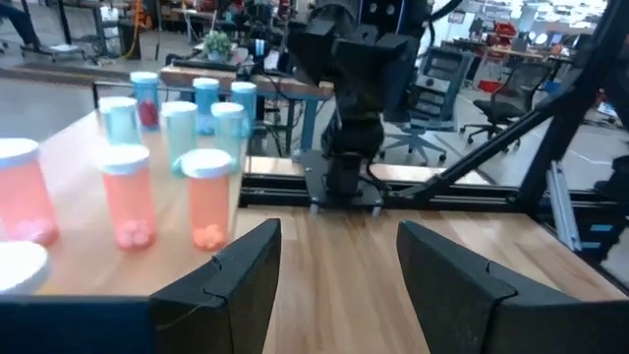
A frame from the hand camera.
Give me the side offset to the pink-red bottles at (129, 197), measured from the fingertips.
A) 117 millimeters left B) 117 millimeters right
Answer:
A)
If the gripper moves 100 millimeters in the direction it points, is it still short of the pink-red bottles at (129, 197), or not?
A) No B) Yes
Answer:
A)
